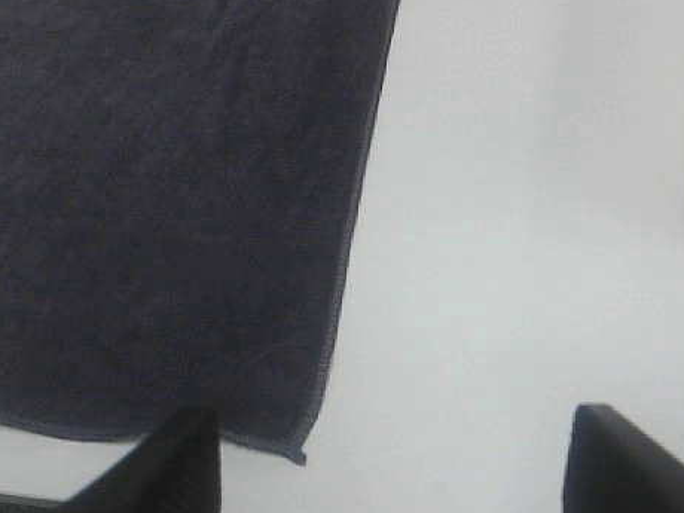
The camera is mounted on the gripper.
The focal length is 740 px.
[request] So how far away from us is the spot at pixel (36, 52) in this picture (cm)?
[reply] 50.3 cm
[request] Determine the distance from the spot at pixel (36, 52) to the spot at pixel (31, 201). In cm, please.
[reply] 12.4 cm
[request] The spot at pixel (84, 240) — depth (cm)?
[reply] 41.5 cm
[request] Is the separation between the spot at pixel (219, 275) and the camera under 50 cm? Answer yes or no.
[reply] yes
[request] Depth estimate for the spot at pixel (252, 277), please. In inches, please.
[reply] 15.4 in
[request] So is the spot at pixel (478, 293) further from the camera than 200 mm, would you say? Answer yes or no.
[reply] yes
